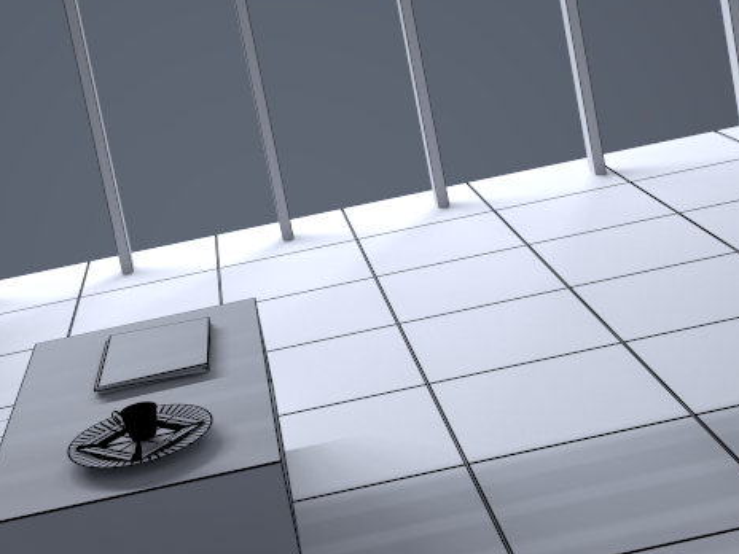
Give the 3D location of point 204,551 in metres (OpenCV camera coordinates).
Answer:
(-0.34, 0.56, 3.01)

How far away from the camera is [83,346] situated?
398 centimetres

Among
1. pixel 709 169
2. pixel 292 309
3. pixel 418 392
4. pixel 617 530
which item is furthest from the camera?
pixel 709 169

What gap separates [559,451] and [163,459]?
44.2 inches

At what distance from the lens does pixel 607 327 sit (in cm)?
453

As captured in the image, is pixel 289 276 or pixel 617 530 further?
pixel 289 276

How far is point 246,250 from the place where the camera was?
6.22 metres

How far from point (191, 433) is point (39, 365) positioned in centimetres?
90

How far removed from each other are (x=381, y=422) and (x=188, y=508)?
1199 mm

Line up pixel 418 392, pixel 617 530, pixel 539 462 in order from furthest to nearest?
pixel 418 392
pixel 539 462
pixel 617 530

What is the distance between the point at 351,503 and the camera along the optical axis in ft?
12.0

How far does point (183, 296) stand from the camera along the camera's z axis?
5.70m

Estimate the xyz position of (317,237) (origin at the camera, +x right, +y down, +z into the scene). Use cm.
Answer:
(-23, -17, 620)

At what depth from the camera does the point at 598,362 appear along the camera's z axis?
4.26 metres

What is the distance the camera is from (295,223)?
653cm

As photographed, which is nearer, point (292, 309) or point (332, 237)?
point (292, 309)

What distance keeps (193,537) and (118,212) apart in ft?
10.9

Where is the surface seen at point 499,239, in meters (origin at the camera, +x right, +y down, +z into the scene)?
(0.51, -0.15, 5.67)

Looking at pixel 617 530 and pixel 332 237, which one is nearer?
pixel 617 530

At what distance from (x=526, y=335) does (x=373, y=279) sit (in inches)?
40.0

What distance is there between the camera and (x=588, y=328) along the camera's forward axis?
454 centimetres

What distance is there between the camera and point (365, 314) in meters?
5.07

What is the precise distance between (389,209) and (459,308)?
1.58 m
